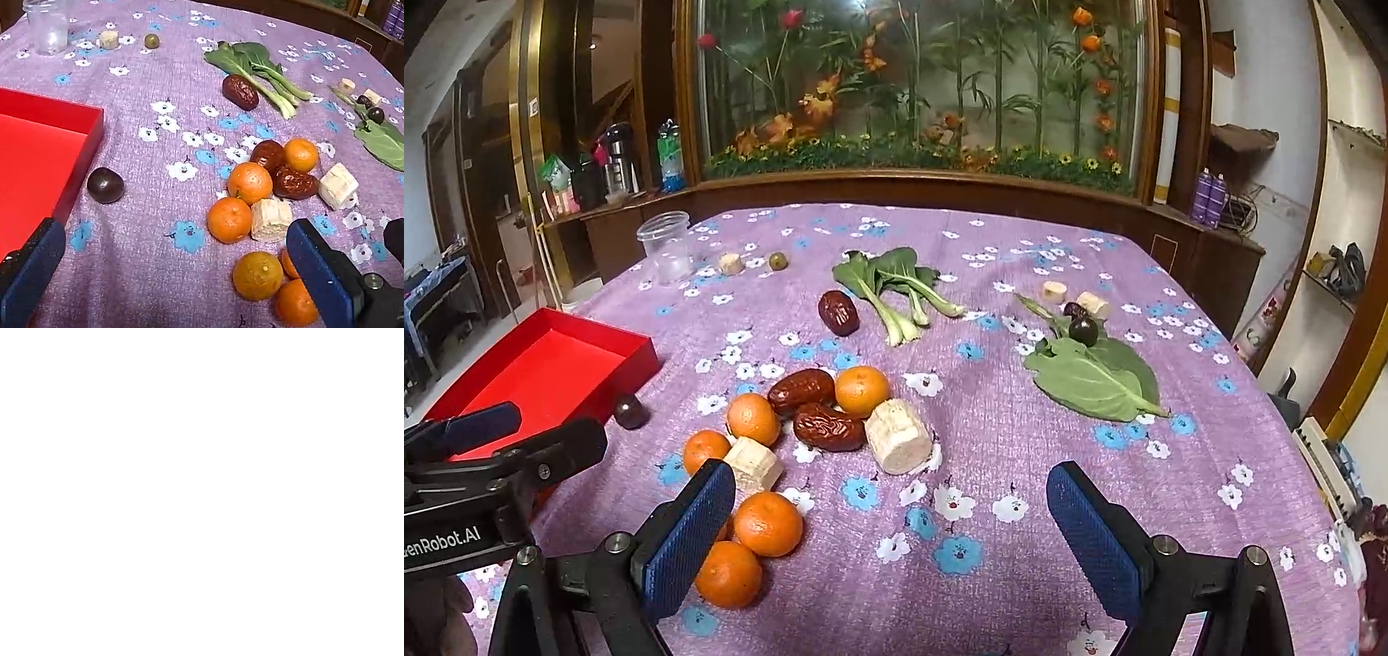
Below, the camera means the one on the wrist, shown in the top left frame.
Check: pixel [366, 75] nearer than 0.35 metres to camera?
No

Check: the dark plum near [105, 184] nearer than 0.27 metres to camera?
Yes

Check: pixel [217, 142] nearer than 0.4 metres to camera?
Yes

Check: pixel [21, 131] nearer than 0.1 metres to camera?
No

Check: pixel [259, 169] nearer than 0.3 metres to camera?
Yes

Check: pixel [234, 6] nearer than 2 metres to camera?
Yes

